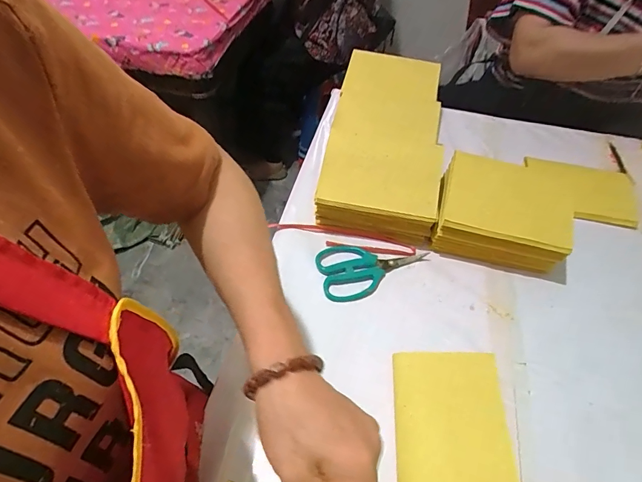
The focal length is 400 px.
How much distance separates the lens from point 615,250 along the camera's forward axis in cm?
60.1

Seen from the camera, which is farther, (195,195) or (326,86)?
(326,86)

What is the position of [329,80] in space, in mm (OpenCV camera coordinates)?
(38, -691, 1726)

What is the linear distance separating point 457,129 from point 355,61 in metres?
0.252

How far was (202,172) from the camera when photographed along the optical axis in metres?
0.297

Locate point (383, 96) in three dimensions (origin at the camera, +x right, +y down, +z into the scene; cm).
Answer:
(11.8, -27.5, 76.6)

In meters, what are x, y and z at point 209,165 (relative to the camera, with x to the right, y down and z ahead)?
(-0.085, -0.058, 0.304)

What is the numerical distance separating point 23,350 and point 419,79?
0.749 m

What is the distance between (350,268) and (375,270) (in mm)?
35

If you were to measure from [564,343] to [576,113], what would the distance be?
749 mm

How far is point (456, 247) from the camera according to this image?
22.23 inches

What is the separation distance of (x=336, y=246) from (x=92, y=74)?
401mm

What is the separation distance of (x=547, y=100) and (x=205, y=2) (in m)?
1.093

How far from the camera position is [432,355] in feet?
1.453

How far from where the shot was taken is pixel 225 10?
1349 millimetres

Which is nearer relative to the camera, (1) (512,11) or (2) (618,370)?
(2) (618,370)

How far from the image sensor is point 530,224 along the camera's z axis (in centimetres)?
51.4

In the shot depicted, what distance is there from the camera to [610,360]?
1.593 ft

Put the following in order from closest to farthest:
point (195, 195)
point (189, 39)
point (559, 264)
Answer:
point (195, 195) < point (559, 264) < point (189, 39)

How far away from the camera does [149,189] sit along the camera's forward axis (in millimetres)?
262

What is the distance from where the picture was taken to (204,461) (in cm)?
39.9

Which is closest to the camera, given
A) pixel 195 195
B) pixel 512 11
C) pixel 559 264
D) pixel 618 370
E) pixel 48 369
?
pixel 48 369
